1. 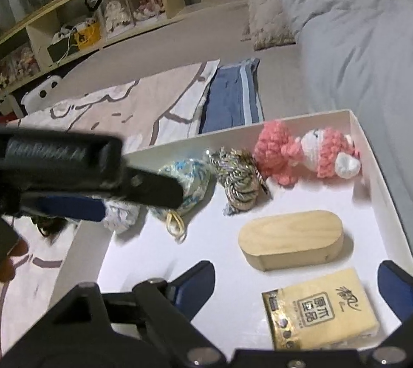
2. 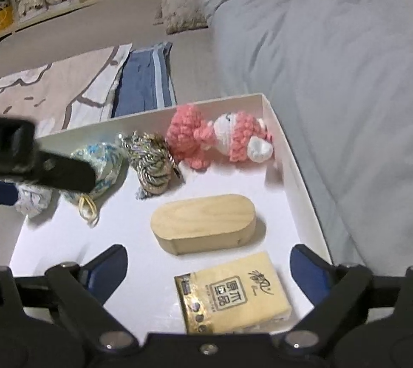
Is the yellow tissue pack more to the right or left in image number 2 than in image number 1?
left
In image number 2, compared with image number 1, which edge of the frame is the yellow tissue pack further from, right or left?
right
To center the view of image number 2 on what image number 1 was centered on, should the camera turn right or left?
left
